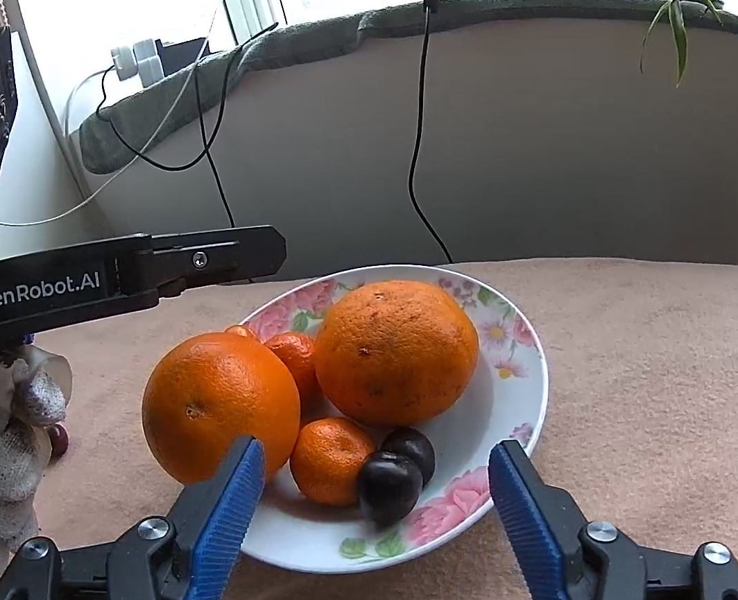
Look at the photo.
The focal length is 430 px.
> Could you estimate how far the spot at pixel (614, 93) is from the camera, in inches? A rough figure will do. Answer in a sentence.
The spot at pixel (614, 93) appears at a camera distance of 12 in.
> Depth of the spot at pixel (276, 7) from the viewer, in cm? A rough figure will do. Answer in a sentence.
The range from the camera to the spot at pixel (276, 7) is 98 cm.
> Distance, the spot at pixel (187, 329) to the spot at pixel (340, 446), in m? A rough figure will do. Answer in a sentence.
The spot at pixel (187, 329) and the spot at pixel (340, 446) are 0.21 m apart.
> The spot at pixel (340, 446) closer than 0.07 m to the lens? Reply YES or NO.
NO.
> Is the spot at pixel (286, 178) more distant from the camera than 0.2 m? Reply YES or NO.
YES.
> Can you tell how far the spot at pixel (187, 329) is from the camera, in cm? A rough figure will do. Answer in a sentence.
From the viewpoint of this photo, the spot at pixel (187, 329) is 32 cm away.
